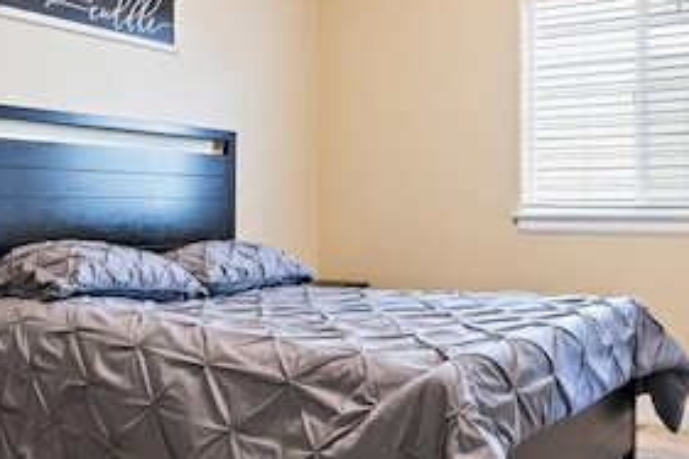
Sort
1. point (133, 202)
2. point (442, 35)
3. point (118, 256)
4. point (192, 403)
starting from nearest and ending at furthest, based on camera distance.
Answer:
point (192, 403), point (118, 256), point (133, 202), point (442, 35)

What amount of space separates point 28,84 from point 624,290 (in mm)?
2827

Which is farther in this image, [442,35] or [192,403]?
[442,35]

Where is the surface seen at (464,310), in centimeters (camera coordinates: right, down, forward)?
(42, 28, 286)

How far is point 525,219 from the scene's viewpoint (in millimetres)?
4255

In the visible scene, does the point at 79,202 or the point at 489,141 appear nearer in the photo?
the point at 79,202

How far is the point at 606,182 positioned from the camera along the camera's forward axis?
159 inches

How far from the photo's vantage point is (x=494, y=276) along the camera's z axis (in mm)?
4381

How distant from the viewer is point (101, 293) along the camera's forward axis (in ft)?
9.82

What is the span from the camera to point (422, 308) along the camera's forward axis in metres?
2.93

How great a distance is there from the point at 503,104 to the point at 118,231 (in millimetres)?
2028

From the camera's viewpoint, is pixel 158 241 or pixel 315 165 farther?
pixel 315 165

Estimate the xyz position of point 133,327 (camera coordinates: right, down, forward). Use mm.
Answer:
(-596, 276, 2461)

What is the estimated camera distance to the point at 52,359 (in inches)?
101

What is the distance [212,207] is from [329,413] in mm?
2457

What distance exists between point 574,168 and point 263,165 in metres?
1.70

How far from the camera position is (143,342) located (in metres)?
2.39

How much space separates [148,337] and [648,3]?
2.87 m

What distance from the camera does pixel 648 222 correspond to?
3884 millimetres

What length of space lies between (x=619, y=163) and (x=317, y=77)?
1.92 meters

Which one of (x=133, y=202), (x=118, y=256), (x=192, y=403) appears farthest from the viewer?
(x=133, y=202)

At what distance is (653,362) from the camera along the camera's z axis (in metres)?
2.98

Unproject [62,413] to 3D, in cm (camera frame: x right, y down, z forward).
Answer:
(-81, 53, 252)
